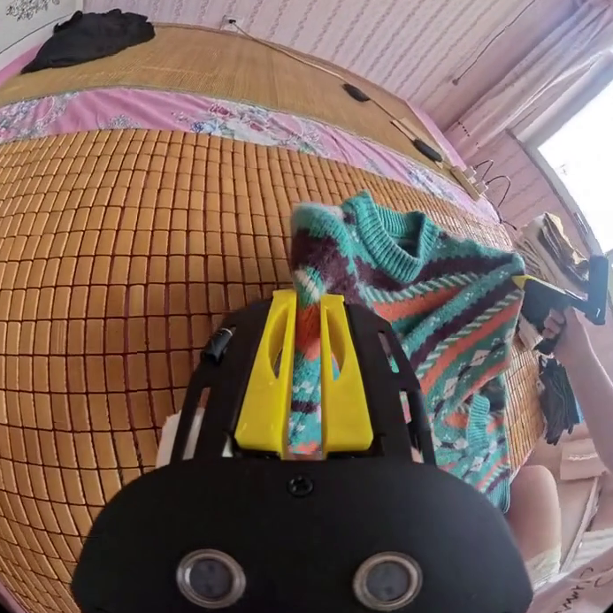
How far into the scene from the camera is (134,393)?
0.719 ft

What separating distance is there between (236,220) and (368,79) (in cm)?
157.2

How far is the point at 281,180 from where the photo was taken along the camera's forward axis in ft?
1.412

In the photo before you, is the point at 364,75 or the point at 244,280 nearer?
the point at 244,280

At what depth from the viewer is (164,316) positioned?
0.861ft

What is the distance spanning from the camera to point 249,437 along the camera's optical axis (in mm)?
63

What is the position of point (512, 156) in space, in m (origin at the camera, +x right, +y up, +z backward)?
(1.514, 1.068, -1.215)

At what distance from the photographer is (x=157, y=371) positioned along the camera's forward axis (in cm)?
23.8

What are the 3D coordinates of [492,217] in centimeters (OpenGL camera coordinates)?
(94.1, 43.6, -99.3)

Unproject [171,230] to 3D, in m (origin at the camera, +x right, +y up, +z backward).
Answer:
(-0.186, 0.102, -0.301)

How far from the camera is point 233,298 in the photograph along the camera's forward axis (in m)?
0.309

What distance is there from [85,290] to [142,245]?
3.70 inches

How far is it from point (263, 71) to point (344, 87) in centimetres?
41.5

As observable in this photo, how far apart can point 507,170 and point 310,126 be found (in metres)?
1.699

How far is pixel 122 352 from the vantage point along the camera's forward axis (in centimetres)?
22.7

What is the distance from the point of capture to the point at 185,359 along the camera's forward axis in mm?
257

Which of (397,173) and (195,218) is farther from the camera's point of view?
(397,173)

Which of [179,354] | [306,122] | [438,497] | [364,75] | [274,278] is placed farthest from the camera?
[364,75]

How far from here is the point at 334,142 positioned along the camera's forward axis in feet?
1.879

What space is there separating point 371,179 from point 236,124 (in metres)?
0.356

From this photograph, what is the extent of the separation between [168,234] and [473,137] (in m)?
2.085

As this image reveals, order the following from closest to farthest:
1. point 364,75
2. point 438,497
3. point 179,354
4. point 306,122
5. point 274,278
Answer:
point 438,497, point 179,354, point 274,278, point 306,122, point 364,75

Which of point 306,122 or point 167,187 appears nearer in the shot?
point 167,187
